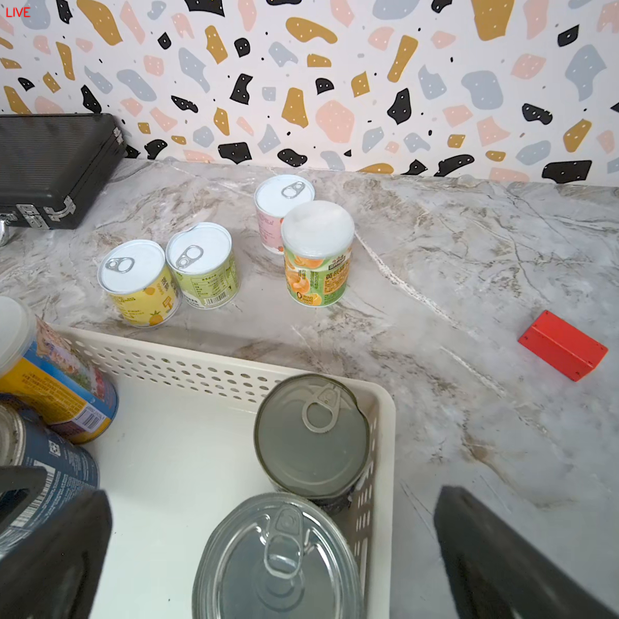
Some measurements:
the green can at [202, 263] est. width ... 70mm
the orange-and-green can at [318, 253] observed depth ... 342mm
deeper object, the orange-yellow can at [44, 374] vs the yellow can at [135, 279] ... the yellow can
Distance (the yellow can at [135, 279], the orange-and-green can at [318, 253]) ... 196mm
